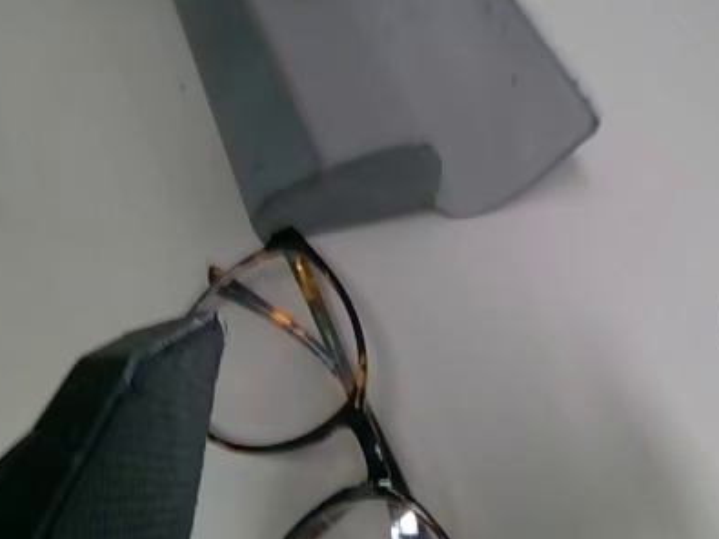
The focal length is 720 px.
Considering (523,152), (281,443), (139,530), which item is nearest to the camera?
(139,530)

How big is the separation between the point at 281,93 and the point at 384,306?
68 mm

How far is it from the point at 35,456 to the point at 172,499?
21 millimetres

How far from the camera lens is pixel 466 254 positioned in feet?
0.738

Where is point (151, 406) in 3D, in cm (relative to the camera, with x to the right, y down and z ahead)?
(-2.2, 1.4, 7.6)

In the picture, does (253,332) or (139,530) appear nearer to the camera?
(139,530)

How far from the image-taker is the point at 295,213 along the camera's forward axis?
20.5 centimetres

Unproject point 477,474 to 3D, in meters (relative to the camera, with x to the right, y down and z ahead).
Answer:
(0.031, 0.053, 0.183)

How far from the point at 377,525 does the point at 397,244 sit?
0.279ft

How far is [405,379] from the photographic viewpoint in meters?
0.194

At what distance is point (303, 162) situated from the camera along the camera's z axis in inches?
7.75

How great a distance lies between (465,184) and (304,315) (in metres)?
0.079

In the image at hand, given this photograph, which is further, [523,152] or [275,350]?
[523,152]

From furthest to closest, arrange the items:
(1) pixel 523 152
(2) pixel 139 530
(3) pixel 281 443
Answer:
(1) pixel 523 152, (3) pixel 281 443, (2) pixel 139 530

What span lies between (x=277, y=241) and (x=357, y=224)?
0.088 ft

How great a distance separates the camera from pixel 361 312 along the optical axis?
202 mm

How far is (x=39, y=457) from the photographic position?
0.208 feet

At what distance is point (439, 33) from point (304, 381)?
164 millimetres

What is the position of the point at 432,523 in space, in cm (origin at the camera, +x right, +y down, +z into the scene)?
(1.8, 6.2, 17.3)

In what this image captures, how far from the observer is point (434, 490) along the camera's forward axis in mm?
178

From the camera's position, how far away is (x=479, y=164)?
24.7 centimetres

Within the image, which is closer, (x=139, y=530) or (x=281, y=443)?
(x=139, y=530)

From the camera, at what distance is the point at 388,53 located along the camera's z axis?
26.9 centimetres
